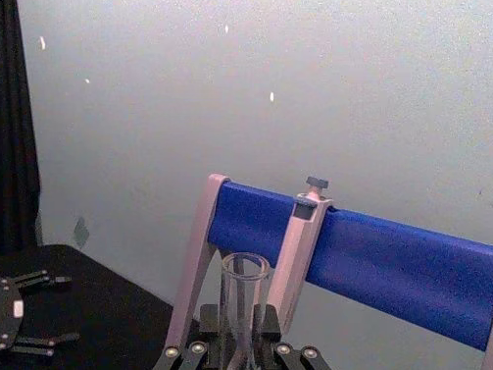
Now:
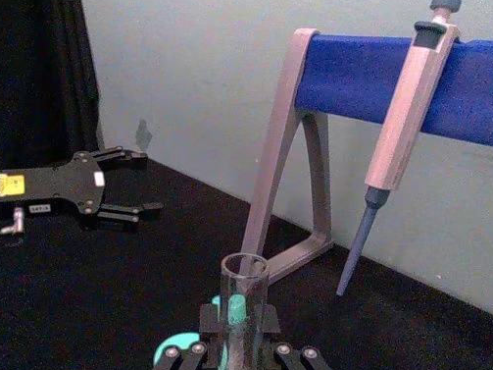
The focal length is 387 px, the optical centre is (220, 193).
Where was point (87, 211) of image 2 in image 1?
[1, 347]
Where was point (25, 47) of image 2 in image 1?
out of view
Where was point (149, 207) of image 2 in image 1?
[66, 338]
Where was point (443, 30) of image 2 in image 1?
[314, 206]
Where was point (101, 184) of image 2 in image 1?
[20, 314]
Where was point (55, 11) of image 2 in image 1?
[2, 111]
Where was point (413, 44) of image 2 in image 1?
[293, 214]
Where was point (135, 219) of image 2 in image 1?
[50, 353]
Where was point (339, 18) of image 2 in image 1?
[253, 155]
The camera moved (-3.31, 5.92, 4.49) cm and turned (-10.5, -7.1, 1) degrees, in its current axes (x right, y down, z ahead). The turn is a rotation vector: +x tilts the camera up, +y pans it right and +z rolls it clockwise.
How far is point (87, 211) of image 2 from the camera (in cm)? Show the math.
In image 1: (1, 347)
Lens distortion: small
Corrected for the turn = (1, 347) rotated by (10.5, 7.1, -1) degrees = (72, 266)
Parallax in y = 266 − 211 = 55 px
Pixels from centre = 266 − 193 = 73 px
Depth = (focal length × move down − pixels from centre × move ahead) / parallax = (387 × 5.92 − 73 × 4.49) / 55 = (2291.04 − 327.77) / 55 = 1963.27 / 55 = 35.7 cm
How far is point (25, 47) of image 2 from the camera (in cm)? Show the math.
In image 1: out of view, so can't triangulate
Depth by eye ≈ 86.4 cm
